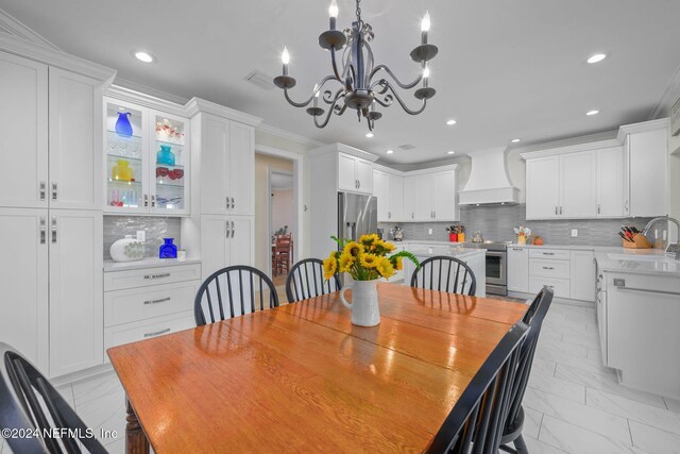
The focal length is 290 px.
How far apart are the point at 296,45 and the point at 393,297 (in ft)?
6.49

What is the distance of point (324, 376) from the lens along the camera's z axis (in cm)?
90

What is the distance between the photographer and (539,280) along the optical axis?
4.38 m

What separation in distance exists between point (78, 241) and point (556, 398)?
3.58 metres

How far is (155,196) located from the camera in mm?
2777

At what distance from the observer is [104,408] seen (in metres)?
1.88

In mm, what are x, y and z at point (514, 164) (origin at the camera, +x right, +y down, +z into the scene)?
(3032, -1088, 5023)

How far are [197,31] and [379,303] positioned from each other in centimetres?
225

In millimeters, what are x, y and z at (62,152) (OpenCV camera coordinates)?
(-2007, -537, 2092)

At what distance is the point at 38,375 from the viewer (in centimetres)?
67

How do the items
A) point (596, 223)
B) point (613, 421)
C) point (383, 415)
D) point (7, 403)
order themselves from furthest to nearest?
point (596, 223), point (613, 421), point (383, 415), point (7, 403)

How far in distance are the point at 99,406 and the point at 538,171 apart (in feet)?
19.1

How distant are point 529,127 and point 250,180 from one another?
3.78m

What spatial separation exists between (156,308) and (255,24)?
2393 millimetres

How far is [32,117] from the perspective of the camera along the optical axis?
6.48ft

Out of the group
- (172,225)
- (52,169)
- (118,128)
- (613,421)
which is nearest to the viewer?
(613,421)

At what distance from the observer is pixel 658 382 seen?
75.7 inches

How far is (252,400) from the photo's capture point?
0.78 meters

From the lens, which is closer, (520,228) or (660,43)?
(660,43)

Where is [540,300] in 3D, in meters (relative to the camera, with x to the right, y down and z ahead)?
(0.69, 0.25, 1.00)

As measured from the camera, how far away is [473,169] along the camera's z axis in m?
5.27

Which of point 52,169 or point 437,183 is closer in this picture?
point 52,169

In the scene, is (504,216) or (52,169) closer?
(52,169)
